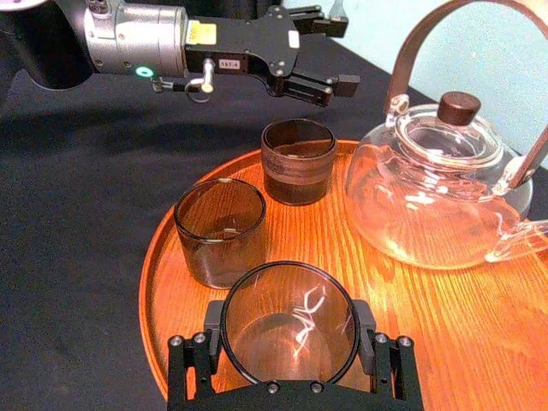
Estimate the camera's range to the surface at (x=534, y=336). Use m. roughly 0.235 meters
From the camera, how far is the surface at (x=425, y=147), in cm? roughly 25.2 centimeters
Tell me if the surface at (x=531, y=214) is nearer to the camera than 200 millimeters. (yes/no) no
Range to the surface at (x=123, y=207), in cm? roughly 33.4 centimeters
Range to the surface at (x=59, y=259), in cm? roughly 28.7 centimeters
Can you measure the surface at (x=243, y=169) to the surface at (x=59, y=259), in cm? roughly 19.3 centimeters
